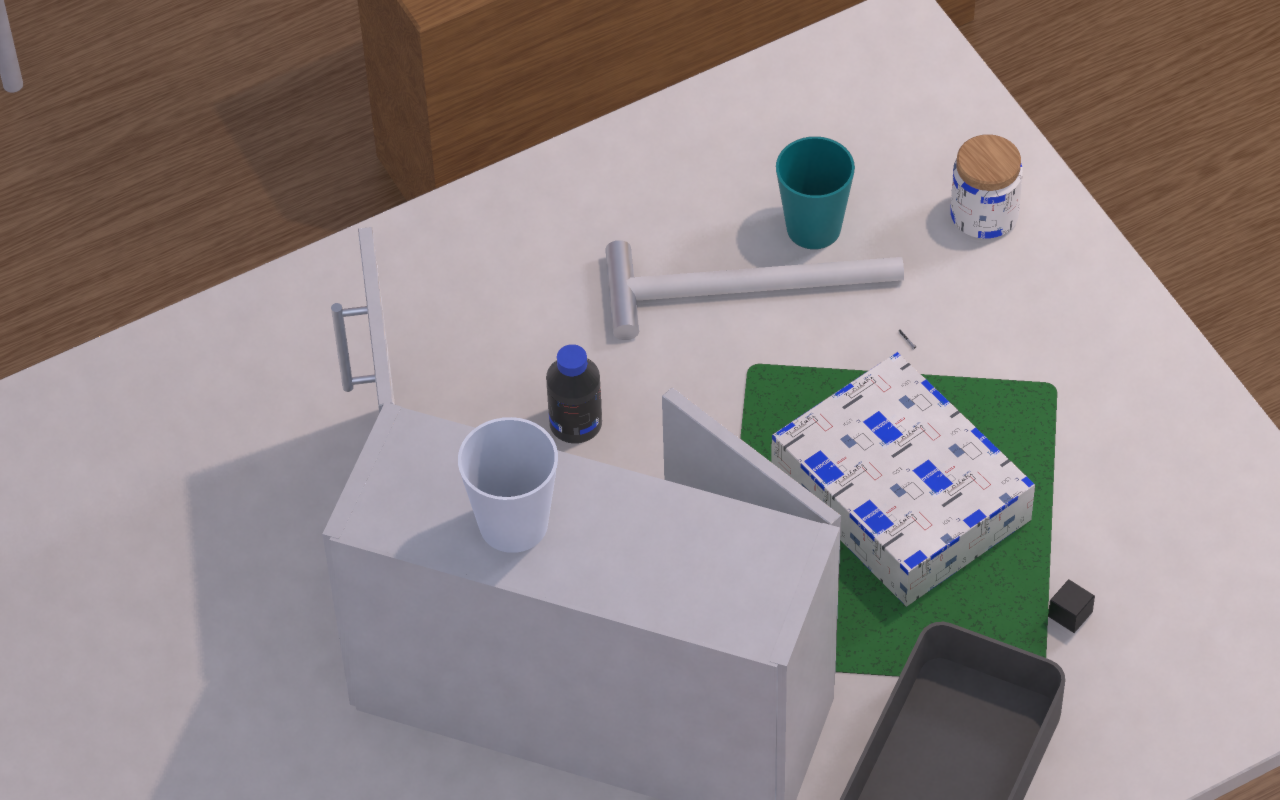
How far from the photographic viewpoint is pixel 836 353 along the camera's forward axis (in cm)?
396.6

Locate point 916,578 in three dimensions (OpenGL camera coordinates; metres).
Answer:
(0.269, -0.174, -3.754)

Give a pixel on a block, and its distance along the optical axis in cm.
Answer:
(1071, 606), 374.3 cm

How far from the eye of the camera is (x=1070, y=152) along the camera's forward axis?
5.307m

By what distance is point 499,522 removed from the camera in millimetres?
3425

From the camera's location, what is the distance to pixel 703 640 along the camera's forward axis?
341.8cm

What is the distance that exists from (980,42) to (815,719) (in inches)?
77.87

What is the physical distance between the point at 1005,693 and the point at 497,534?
57.4 centimetres

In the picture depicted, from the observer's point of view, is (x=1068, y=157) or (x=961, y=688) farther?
(x=1068, y=157)

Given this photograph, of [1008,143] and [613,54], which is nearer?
[1008,143]

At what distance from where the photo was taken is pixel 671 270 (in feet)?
13.234

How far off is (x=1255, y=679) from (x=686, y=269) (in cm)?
74.6

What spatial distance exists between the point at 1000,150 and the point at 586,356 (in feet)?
1.654

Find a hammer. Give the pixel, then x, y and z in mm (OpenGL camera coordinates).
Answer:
(727, 282), at (90, 122, -3994)

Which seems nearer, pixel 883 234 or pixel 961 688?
pixel 961 688

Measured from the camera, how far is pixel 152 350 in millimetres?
3988

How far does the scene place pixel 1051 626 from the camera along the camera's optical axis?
12.365ft

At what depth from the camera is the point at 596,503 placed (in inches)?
138.01

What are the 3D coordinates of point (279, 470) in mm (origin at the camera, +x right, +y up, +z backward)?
(-364, -71, -3897)
